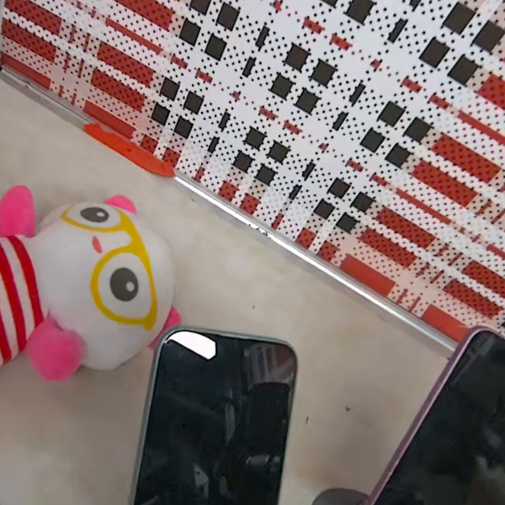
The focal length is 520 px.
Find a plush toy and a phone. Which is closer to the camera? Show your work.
Plush toy: pixel (59, 292), depth ≈ 34.1 cm
Phone: pixel (222, 388), depth ≈ 23.9 cm
Depths: 23.9 < 34.1
Answer: phone
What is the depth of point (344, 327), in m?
0.530
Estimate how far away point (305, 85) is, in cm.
53.3
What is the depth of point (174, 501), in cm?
23.1
